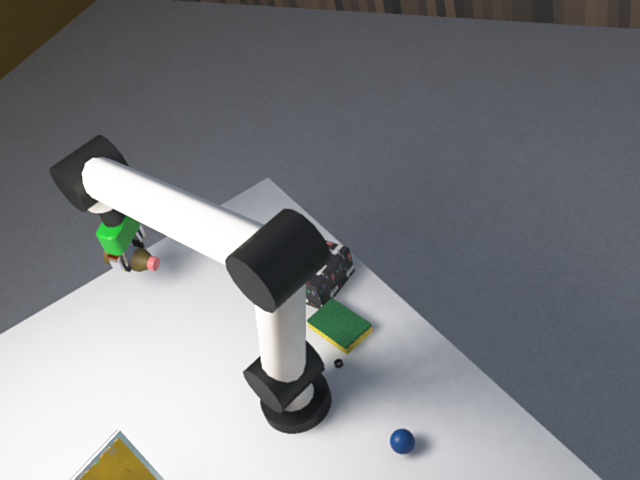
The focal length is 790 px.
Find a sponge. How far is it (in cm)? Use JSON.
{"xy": [339, 326], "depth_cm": 153.7}
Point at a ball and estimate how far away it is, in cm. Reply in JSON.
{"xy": [402, 441], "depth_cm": 131.1}
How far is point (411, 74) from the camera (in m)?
3.504
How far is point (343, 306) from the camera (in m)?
1.572
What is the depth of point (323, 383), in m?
1.436
